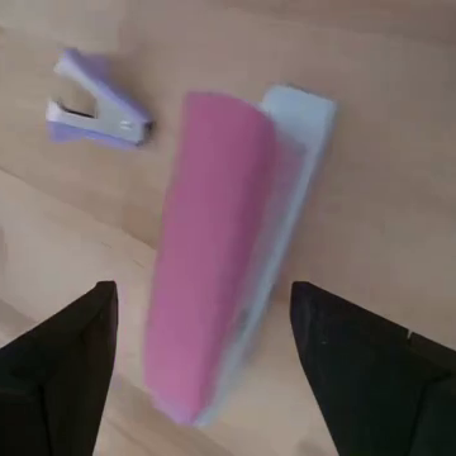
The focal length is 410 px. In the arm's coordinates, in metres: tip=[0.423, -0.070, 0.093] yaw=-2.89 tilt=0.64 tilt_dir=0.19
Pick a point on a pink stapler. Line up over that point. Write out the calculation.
Pink stapler: at (219, 241)
Going straight down, the gripper lands at: (322, 221)
Error right in the picture ≈ -0.009 m
Error up in the picture ≈ 0.010 m, ignoring height (the point only appears below the landing spot because of the viewpoint)
Picture right, in the arm's axes = (cos(yaw), sin(yaw)) = (cos(-2.89), sin(-2.89)) = (-0.969, -0.249)
Picture up, in the arm's axes = (-sin(yaw), cos(yaw)) = (0.249, -0.969)
Move = error right · picture right + error up · picture up = -0.009 · (-0.969, -0.249) + 0.010 · (0.249, -0.969) = (0.011, -0.007) m
Target = tip + move = (0.423, -0.070) + (0.011, -0.007) = (0.434, -0.077) m
Distance to move = √(0.011² + (-0.007)²) = 0.013 m
Lined up before moving (within 0.02 m)? 0.013 < 0.02, so yes
